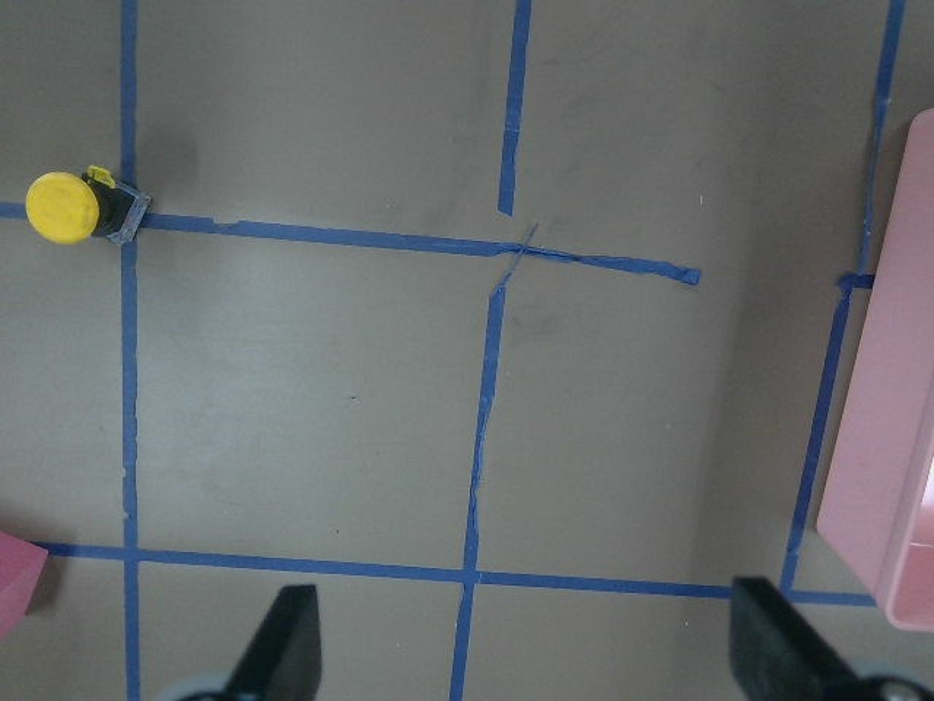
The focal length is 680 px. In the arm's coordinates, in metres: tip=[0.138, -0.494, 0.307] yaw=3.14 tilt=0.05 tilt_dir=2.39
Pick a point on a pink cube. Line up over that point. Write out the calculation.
Pink cube: pixel (21, 558)
Where the gripper would land: (475, 376)
Error right in the image ≈ -0.317 m
Error up in the image ≈ -0.117 m
Image right, in the arm's axes = (cos(yaw), sin(yaw)) = (cos(3.14), sin(3.14)) = (-1.000, 0.002)
Image up, in the arm's axes = (-sin(yaw), cos(yaw)) = (-0.002, -1.000)
Move = error right × image right + error up × image up = -0.317 × (-1.000, 0.002) + (-0.117) × (-0.002, -1.000) = (0.317, 0.116) m
Goal = tip + move = (0.138, -0.494) + (0.317, 0.116) = (0.455, -0.378) m
Distance to move = √(0.317² + 0.116²) = 0.338 m
Lined up before the move (within 0.02 m)? 0.338 ≥ 0.02, so no
